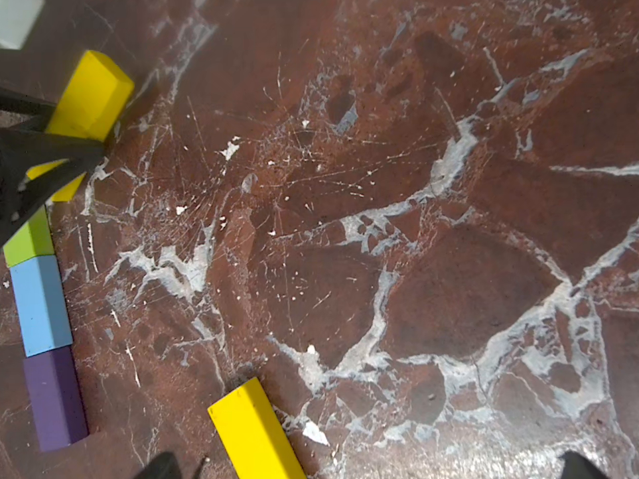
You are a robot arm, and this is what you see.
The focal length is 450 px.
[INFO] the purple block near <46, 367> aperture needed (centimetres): 3.3
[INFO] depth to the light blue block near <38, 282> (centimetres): 30.6
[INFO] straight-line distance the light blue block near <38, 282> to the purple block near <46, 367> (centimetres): 5.4
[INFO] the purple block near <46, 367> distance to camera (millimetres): 303
